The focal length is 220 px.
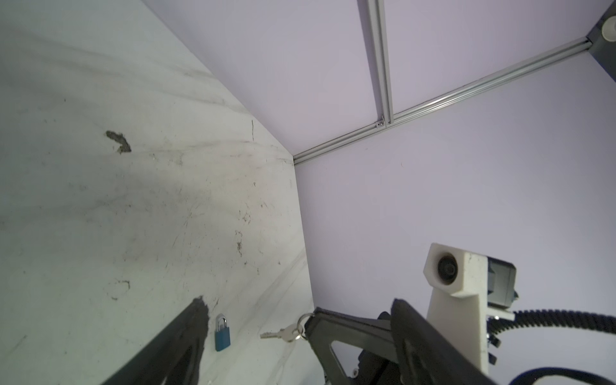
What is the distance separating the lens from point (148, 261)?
27.3 centimetres

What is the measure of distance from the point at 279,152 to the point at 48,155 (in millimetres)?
578

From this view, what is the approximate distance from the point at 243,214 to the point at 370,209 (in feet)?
1.52

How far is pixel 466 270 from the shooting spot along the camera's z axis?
0.15 meters

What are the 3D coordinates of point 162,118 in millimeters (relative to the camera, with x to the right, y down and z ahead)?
(-228, -108, 353)

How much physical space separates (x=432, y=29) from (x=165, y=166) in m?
0.65

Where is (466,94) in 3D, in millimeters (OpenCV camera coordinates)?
(542, -293, 714)

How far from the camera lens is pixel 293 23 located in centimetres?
47.2

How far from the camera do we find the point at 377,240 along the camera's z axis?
726 mm

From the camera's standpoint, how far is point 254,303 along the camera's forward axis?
43.4 cm

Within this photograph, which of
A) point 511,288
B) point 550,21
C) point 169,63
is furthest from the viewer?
point 550,21

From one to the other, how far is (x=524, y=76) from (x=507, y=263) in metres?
0.85

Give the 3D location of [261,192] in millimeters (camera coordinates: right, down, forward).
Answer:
(-110, 7, 576)

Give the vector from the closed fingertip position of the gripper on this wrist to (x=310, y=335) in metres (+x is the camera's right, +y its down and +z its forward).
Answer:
(0.006, 0.035, 0.042)

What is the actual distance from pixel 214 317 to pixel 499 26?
87.6cm

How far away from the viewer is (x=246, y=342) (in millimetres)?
385

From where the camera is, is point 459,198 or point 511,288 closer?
point 511,288

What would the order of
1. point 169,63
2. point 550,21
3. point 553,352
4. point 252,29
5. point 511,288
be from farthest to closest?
point 550,21 → point 553,352 → point 252,29 → point 169,63 → point 511,288

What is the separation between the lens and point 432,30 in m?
0.52

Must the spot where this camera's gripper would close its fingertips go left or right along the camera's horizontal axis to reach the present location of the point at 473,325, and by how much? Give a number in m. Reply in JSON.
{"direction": "right", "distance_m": 0.113}

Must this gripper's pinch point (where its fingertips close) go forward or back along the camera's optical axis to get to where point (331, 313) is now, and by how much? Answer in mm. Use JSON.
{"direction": "forward", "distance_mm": 50}

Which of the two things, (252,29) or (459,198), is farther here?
(459,198)

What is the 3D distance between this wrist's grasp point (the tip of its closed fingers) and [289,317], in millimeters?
503

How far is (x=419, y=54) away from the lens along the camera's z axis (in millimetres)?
579

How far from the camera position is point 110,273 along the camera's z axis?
23.5 centimetres

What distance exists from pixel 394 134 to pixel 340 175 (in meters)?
0.24
